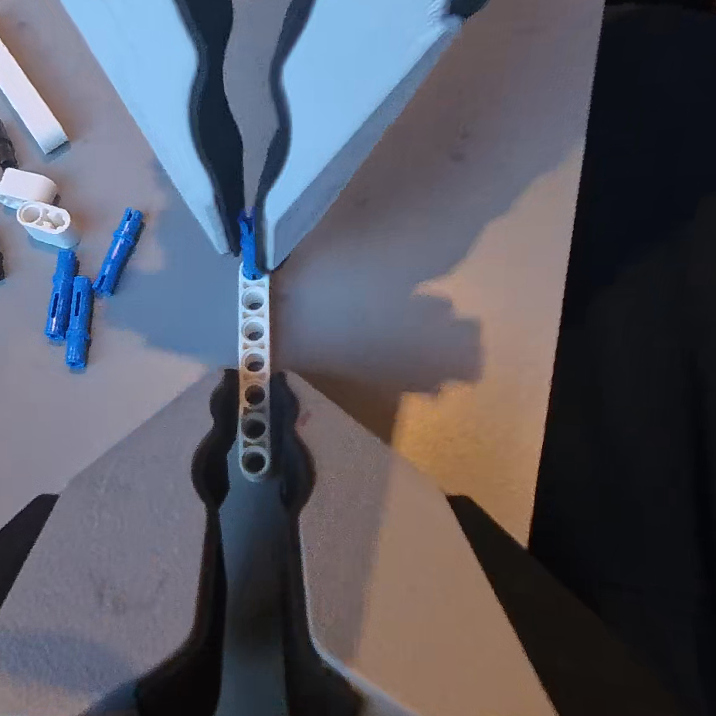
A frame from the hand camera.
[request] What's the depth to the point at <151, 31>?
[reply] approximately 10.0 centimetres
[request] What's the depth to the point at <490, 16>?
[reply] approximately 19.6 centimetres
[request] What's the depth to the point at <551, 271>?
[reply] approximately 16.9 centimetres
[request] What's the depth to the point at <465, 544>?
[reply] approximately 8.8 centimetres
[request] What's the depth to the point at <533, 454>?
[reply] approximately 15.2 centimetres
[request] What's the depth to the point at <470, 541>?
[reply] approximately 8.8 centimetres
